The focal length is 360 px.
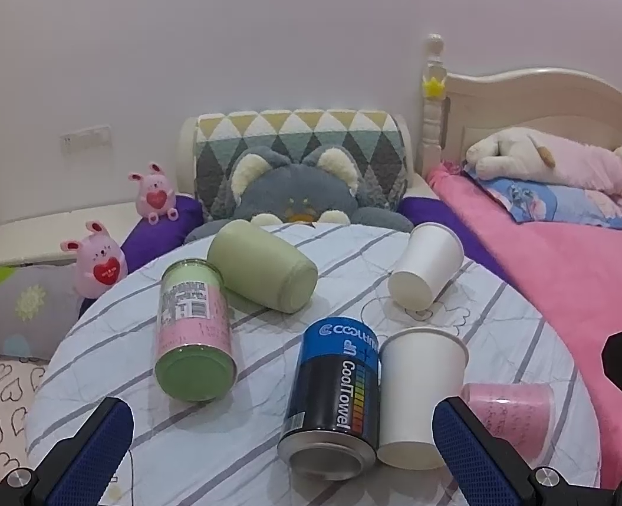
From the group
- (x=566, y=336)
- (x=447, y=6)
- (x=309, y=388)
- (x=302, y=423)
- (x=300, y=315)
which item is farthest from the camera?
(x=447, y=6)

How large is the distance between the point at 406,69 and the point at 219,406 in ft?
4.033

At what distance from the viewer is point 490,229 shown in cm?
90.0

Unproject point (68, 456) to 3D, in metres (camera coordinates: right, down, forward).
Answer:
(-0.059, 0.048, 0.064)

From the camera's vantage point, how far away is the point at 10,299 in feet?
2.727

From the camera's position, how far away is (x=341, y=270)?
0.451 m

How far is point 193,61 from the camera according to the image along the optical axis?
1077 mm

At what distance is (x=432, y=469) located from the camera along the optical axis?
0.216 meters

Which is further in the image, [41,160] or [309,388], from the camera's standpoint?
[41,160]

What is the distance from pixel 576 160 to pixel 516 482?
147.2 centimetres

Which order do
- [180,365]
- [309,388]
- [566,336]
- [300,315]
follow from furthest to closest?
[566,336], [300,315], [180,365], [309,388]

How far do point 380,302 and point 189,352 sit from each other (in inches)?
8.76

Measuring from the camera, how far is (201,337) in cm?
25.5

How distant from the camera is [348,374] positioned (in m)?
0.232

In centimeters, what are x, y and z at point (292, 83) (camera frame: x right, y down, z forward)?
(-5.4, -58.1, 114.8)

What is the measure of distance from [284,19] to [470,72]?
2.234 ft

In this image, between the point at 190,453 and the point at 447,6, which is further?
the point at 447,6

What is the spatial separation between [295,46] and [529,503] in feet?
4.180

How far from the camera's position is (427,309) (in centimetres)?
38.2

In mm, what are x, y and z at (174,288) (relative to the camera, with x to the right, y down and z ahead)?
(-121, 30, 307)

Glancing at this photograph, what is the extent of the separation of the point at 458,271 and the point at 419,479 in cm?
29.4

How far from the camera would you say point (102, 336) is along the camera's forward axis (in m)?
0.333

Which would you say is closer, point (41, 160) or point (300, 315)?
point (300, 315)
